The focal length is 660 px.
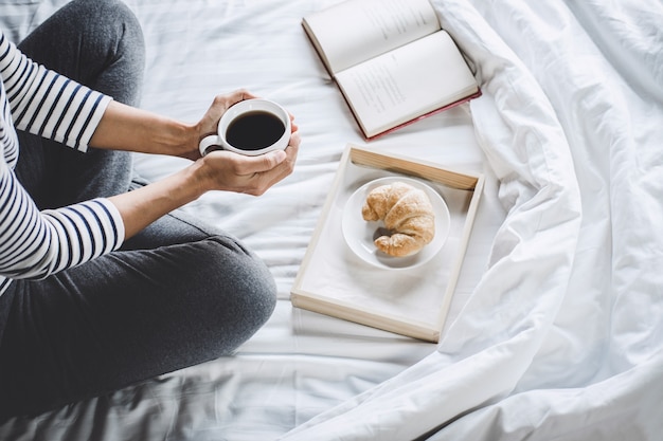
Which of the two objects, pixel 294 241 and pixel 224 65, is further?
pixel 224 65

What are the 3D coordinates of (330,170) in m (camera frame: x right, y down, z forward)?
(0.00, -0.08, 1.10)

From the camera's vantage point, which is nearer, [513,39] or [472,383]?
[472,383]

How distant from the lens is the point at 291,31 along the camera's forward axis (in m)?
1.27

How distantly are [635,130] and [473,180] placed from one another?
24 cm

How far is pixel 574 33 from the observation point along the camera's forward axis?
1.08 m

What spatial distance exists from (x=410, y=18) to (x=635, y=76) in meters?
0.41

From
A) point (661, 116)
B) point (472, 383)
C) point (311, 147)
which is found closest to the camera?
point (472, 383)

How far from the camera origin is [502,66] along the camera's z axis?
1088mm

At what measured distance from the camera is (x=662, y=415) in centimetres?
73

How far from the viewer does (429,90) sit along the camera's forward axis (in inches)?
44.9

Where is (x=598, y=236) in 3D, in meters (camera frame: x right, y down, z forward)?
(0.36, 0.02, 0.89)

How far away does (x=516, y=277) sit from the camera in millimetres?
874

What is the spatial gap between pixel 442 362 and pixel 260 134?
1.25 feet

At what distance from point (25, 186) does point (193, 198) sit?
248mm

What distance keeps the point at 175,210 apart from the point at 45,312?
233 millimetres

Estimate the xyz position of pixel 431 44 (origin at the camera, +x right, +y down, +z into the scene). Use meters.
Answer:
(0.18, -0.32, 1.18)

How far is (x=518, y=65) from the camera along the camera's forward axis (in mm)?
1070

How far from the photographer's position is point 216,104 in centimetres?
92

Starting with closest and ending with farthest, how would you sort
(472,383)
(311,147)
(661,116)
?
(472,383)
(661,116)
(311,147)

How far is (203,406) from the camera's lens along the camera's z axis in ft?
2.91

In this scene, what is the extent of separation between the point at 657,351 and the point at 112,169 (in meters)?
0.76

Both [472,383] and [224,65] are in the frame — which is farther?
[224,65]
